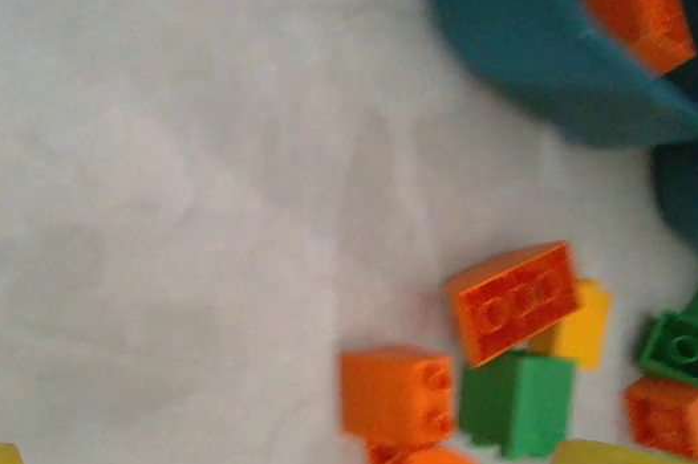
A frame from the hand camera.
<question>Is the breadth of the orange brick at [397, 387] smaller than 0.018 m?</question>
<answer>No.</answer>
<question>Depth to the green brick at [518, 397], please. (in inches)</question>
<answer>8.0 in, roughly.</answer>
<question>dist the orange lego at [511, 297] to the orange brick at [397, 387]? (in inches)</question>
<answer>2.7 in or so.</answer>
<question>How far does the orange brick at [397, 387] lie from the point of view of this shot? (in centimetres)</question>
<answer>Depth: 18.9 cm.</answer>
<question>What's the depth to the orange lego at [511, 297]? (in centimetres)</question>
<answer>I'd estimate 21.7 cm.</answer>
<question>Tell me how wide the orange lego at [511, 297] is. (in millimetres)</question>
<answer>Around 37 mm across.</answer>
